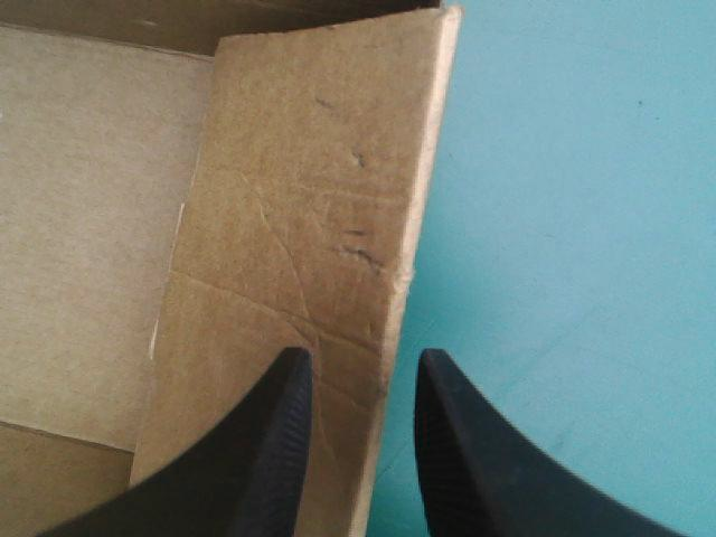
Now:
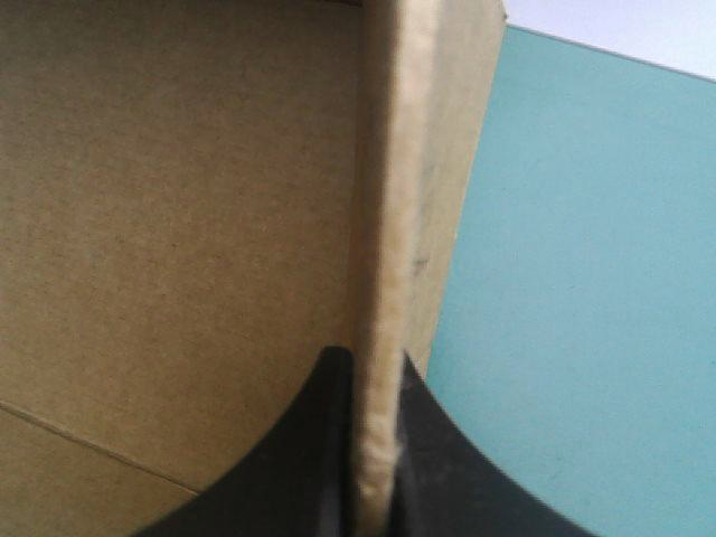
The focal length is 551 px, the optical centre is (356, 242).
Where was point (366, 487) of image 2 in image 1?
moved
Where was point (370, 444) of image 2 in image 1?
moved
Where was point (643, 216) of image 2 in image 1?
out of view
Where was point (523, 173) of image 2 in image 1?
out of view
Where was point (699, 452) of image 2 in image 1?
[551, 218]
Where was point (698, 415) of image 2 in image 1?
[562, 166]
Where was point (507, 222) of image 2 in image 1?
out of view
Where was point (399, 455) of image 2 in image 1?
on the gripper
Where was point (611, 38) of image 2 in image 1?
out of view
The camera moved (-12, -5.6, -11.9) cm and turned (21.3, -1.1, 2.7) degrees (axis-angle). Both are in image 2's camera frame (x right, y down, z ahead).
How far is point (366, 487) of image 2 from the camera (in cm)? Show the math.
Match in image 1: it moved, so can't triangulate
Depth by eye ~ 8.6 cm
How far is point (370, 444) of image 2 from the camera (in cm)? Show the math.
Match in image 1: it moved, so can't triangulate
Depth by eye ~ 8.8 cm
